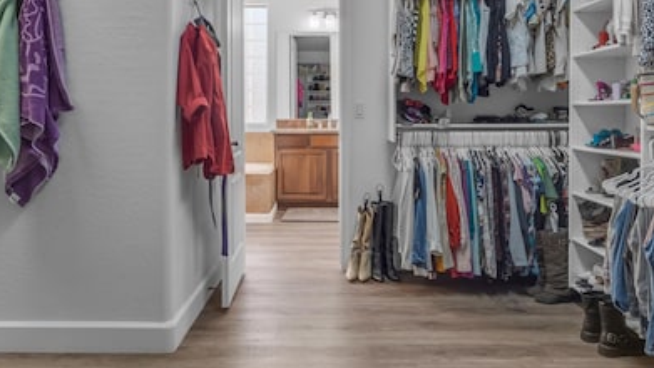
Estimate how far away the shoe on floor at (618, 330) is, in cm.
248.0
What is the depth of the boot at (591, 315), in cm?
263.7
